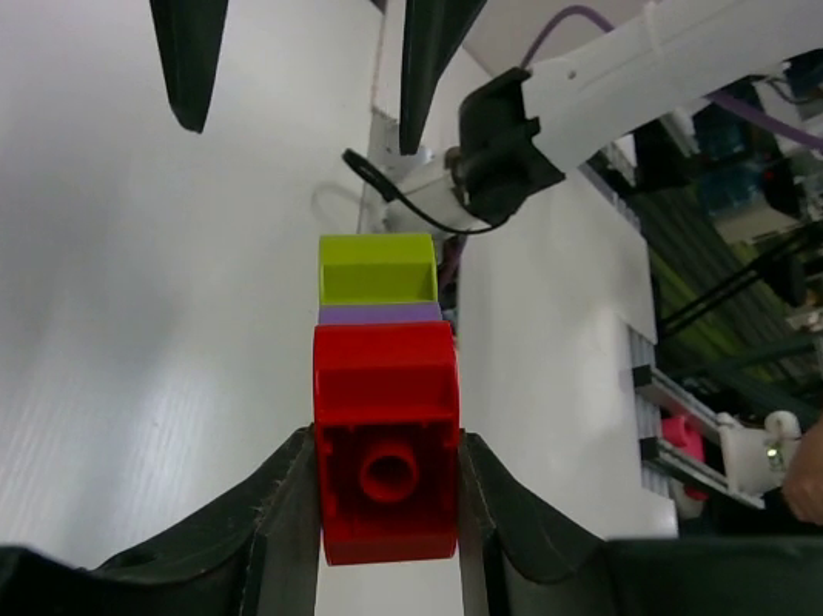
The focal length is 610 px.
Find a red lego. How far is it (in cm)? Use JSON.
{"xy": [387, 376], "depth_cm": 13.2}
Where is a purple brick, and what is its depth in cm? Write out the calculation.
Position in the image: (404, 311)
Opposite edges: (319, 315), (439, 312)
Size in the image = √((439 − 319)² + (315 − 312)²) = 120 px
Physical size ≈ 3.0 cm
Depth = focal length × physical size ÷ size in the image = 610 × 3.0 ÷ 120 = 15.2 cm
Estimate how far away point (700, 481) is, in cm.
89.1
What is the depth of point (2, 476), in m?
0.283
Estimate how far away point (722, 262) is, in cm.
451.0
